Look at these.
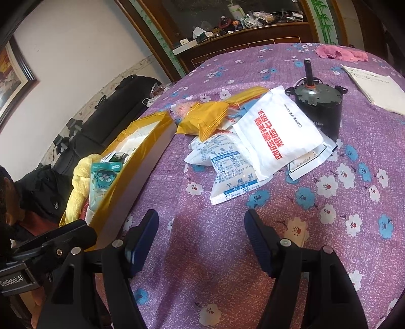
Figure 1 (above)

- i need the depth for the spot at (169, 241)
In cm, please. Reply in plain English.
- The depth is 15 cm.
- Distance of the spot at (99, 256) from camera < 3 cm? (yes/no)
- no
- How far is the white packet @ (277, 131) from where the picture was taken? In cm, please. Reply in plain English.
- 13 cm, roughly.
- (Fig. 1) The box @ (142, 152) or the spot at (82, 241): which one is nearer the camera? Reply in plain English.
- It's the spot at (82, 241).
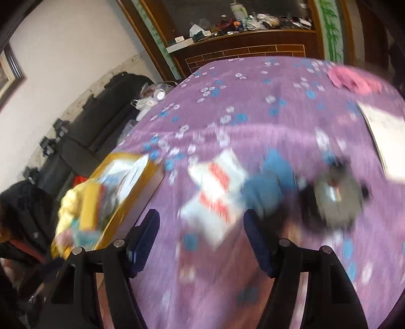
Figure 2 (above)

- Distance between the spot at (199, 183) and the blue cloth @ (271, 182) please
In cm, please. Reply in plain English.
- 10 cm or so.
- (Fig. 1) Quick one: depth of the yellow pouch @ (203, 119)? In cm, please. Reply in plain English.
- It's about 19 cm away.
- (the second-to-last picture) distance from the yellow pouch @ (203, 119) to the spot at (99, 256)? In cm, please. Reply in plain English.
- 18 cm or so.
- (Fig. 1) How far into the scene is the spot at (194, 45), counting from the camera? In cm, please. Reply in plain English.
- 103 cm or so.
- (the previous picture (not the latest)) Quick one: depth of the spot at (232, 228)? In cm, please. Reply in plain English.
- Its depth is about 13 cm.
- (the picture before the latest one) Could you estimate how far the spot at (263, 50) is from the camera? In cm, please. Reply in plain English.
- Depth: 41 cm.
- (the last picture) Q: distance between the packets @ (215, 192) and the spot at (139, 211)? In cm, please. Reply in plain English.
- ~12 cm
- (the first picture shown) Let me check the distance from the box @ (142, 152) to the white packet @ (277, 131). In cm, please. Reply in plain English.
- ~18 cm
